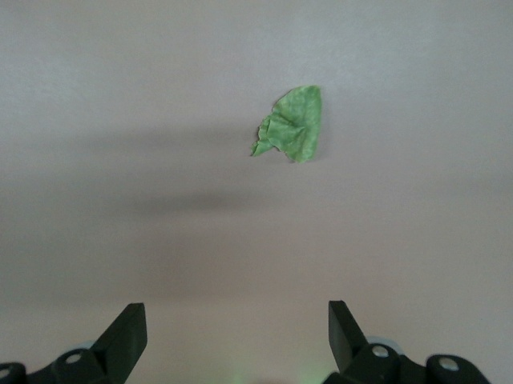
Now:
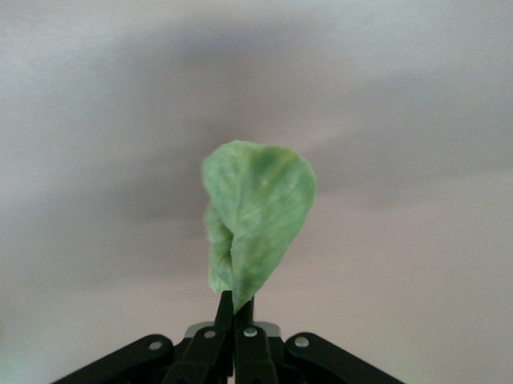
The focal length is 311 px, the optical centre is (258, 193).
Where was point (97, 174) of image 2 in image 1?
[111, 125]
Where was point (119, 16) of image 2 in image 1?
[150, 42]
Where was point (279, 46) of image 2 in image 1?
[226, 70]
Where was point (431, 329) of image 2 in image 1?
[305, 264]
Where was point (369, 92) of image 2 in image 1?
[268, 100]
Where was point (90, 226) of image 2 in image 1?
[94, 161]
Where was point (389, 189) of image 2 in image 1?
[278, 156]
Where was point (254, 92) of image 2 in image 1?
[211, 91]
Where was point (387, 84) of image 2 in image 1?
[276, 97]
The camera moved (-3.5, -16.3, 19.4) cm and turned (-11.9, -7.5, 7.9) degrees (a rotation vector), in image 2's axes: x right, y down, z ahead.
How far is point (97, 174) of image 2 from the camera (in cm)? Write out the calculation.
Same point in image 1: (111, 125)
Lens distortion: small
With the camera's turn undone = (111, 125) rotated by (11.9, 7.5, -7.9) degrees = (139, 78)
Shift in y = 78 - 174 = -96 px
Pixels from centre = 78 - 193 = -115 px
Depth = (focal length * move down - pixels from centre * move ahead) / shift = (311 * (-16.3) - (-115) * 19.4) / (-96) = (-5069.3 - (-2231)) / (-96) = -2838.3 / (-96) = 29.6 cm
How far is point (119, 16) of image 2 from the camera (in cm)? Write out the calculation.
Same point in image 1: (150, 42)
Lens distortion: small
With the camera's turn undone = (150, 42) rotated by (11.9, 7.5, -7.9) degrees = (158, -23)
Shift in x = 158 - 119 = 39 px
Pixels from centre = 158 - 258 = -100 px
Depth = (focal length * move right - pixels from centre * move ahead) / shift = (311 * (-3.5) - (-100) * 19.4) / 39 = (-1088.5 - (-1940)) / 39 = 851.5 / 39 = 21.8 cm
